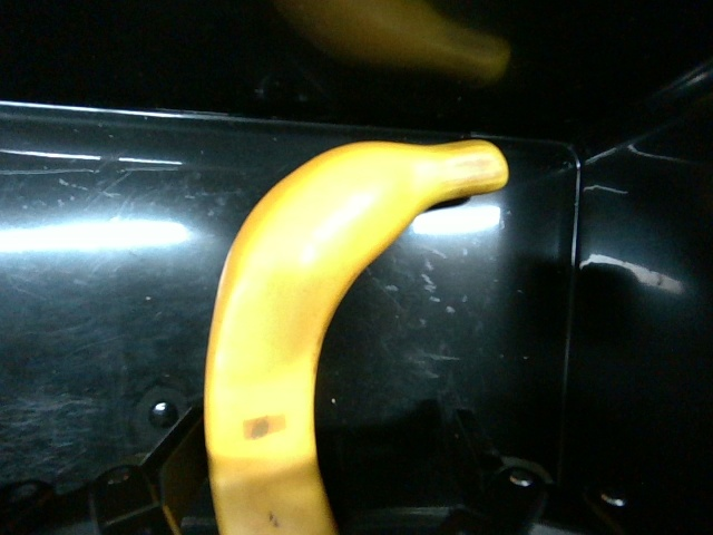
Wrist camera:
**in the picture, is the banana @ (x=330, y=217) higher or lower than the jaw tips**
higher

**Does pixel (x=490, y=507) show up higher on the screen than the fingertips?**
no

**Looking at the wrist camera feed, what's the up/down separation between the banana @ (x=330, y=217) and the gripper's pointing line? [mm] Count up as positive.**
+81

